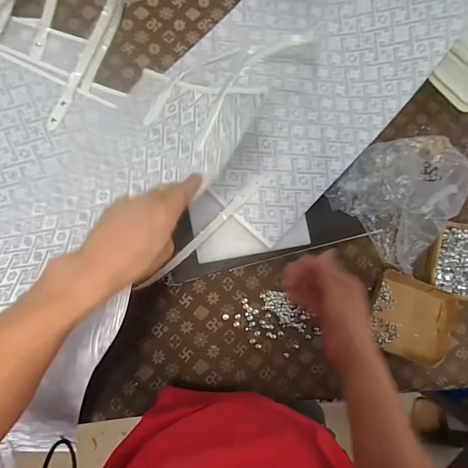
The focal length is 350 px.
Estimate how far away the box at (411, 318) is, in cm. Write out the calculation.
Opposite edges: (372, 306), (452, 335)
True span ≈ 15.3 cm
Apparent span = √((452 − 372)² + (335 − 306)²) = 85 px
Depth = focal length × true span ÷ apparent span = 350 × 15.3 ÷ 85 = 63.0 cm
